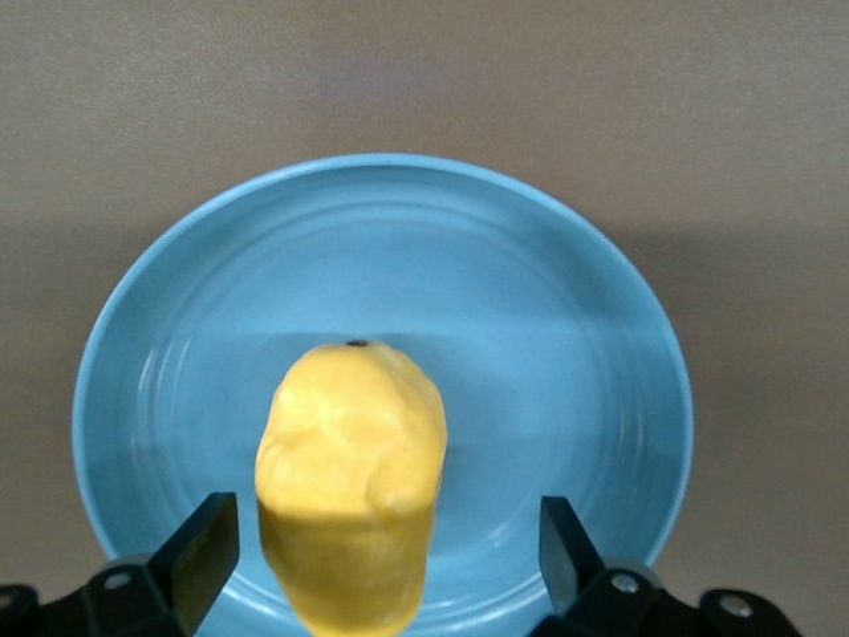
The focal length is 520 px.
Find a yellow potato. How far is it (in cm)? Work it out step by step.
Pixel: (352, 471)
Edges: (255, 477), (435, 501)
Size in pixels = √((435 - 255)² + (501 - 477)²) = 182 px
Physical size ≈ 4.8 cm
Depth = focal length · physical size / size in pixels = 520 · 4.8 / 182 = 13.7 cm
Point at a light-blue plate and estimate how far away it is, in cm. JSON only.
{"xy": [557, 319], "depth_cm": 17.1}
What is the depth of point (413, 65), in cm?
15.5
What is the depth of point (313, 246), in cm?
16.3
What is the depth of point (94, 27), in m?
0.150
